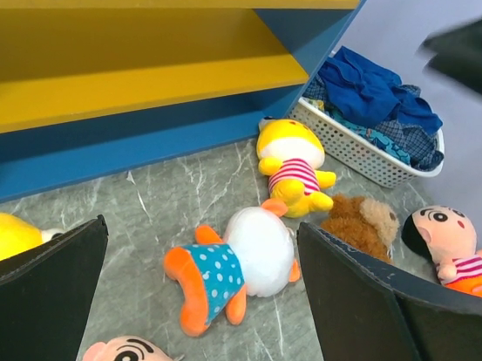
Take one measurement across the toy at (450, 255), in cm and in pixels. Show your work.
True size ≈ 8.3 cm
Opposite edges: (437, 268), (475, 234)
Apparent size = √((475 - 437)² + (268 - 234)²) = 51 px
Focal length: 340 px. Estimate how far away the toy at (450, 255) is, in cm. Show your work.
Distance from the camera = focal length · true size / apparent size = 340 · 8.3 / 51 = 55.3 cm
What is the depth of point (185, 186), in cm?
54.0
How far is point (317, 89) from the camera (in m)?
0.633
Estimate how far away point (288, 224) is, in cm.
56.2
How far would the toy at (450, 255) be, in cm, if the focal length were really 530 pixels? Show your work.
Distance from the camera = focal length · true size / apparent size = 530 · 8.3 / 51 = 86.3 cm
